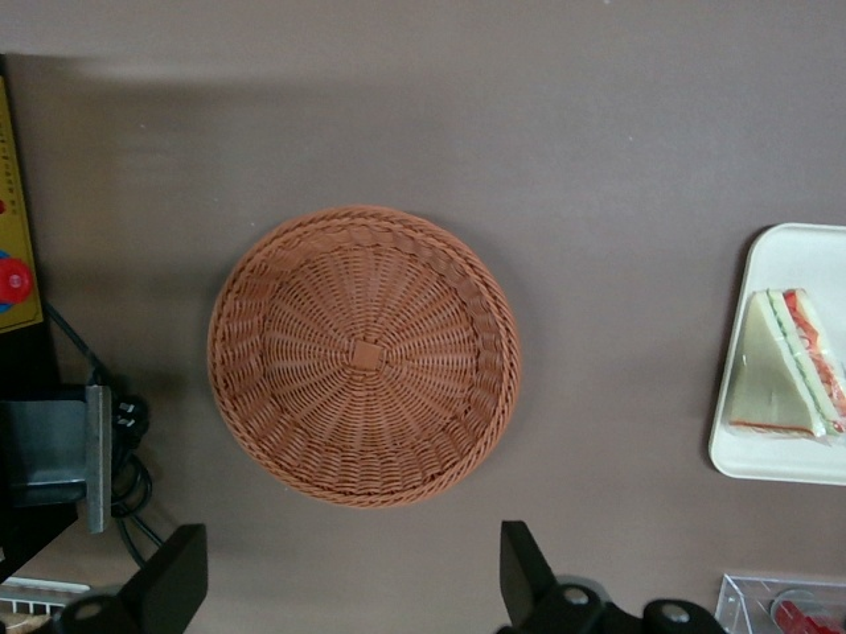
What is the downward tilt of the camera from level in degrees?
78°
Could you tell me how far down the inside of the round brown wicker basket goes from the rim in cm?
5 cm
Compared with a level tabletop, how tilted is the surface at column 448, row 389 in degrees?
5°
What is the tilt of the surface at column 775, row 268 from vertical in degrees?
88°
